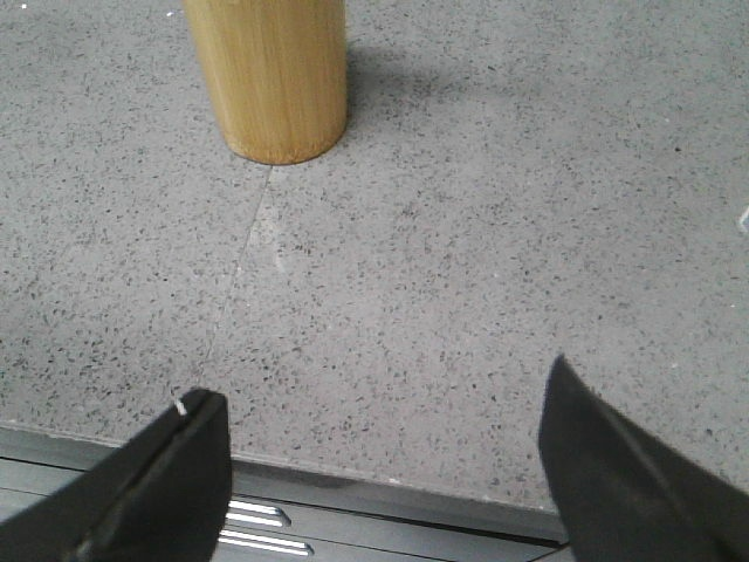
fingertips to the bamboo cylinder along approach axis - 197 millimeters
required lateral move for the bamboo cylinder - left
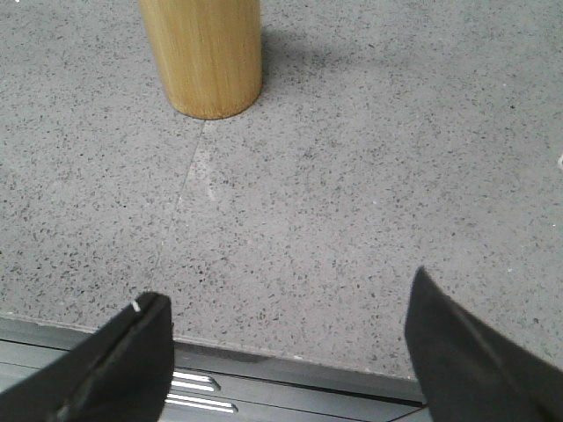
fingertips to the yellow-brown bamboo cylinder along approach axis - 197 millimeters
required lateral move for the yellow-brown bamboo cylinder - left
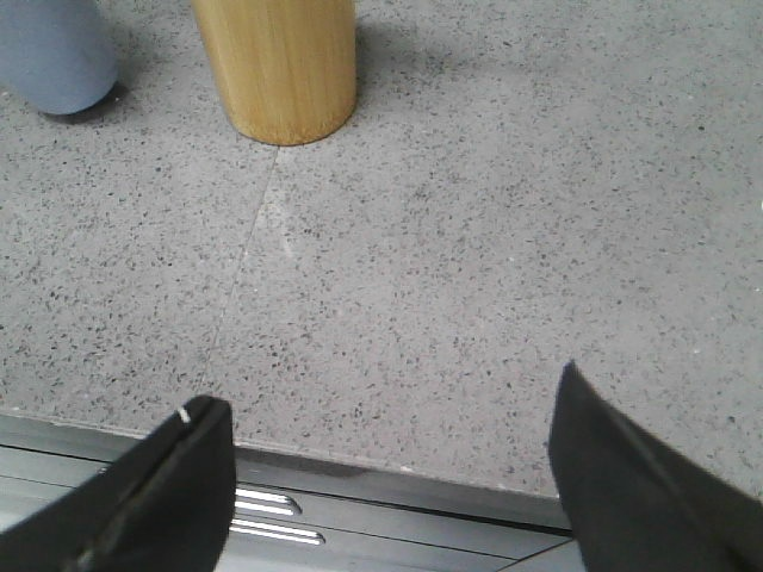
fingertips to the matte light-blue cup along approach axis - 220 millimeters
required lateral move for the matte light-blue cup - left
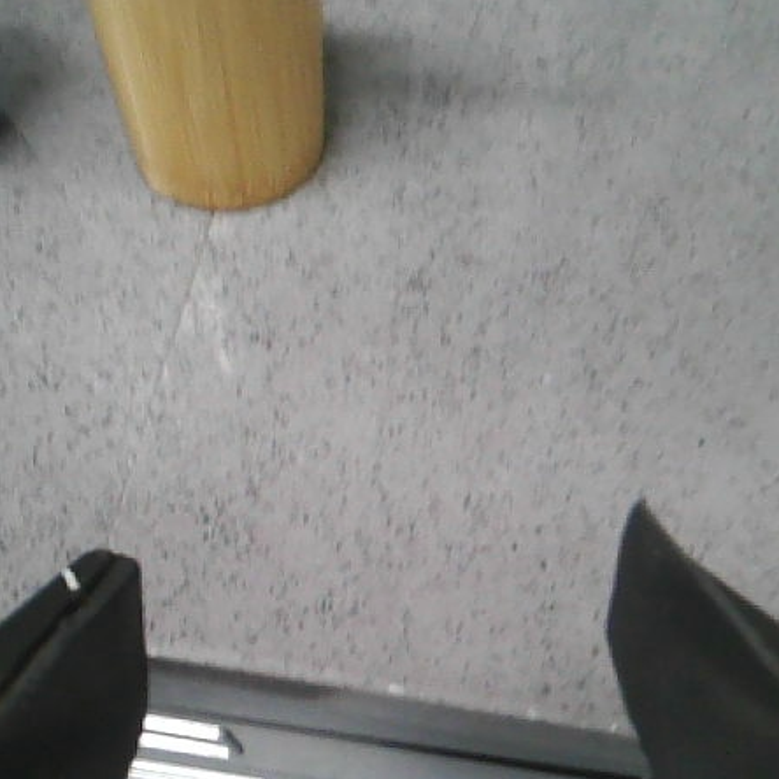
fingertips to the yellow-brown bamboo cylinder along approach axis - 199 millimeters
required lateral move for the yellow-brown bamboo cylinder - left
